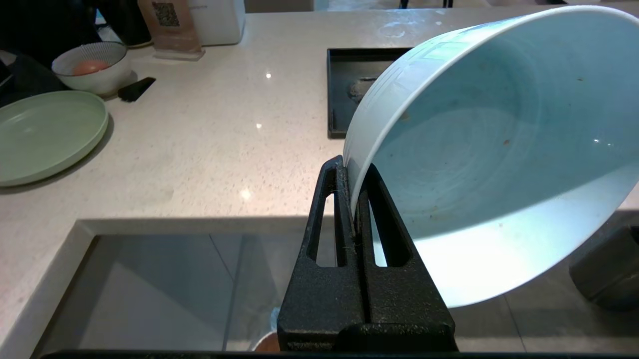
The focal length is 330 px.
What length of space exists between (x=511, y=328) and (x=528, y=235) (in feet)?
3.622

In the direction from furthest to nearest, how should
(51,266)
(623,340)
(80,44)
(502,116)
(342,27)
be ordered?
(623,340), (342,27), (80,44), (51,266), (502,116)

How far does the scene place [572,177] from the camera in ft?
0.622

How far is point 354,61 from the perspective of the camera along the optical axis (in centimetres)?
61.8

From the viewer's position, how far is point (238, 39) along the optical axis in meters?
0.674

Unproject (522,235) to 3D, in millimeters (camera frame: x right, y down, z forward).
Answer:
(127, 32, 203)

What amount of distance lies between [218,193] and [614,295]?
1322mm

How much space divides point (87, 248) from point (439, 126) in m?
0.428

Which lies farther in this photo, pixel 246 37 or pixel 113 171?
pixel 246 37

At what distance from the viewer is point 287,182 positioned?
1.387 feet

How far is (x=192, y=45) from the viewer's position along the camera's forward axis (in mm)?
634

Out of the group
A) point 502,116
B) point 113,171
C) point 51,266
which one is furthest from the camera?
point 113,171

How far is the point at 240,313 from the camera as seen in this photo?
111.8 cm

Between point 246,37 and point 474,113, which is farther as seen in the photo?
point 246,37

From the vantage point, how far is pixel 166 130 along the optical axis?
0.495m

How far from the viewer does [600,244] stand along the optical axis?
108.3 centimetres

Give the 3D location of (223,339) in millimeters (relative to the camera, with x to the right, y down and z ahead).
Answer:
(-290, 467, 978)

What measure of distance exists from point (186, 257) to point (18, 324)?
0.416 m

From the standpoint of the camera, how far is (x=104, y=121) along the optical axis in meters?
0.467

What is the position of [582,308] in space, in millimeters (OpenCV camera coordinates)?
(900, 424, 1104)

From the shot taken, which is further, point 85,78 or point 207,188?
point 85,78

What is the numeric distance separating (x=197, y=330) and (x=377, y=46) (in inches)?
30.47

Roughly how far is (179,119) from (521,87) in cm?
47.3
